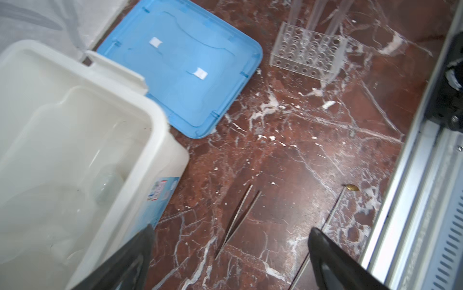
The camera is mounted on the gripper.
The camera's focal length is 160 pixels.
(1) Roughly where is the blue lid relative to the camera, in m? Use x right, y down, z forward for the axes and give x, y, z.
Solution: (-0.077, -0.180, 0.371)
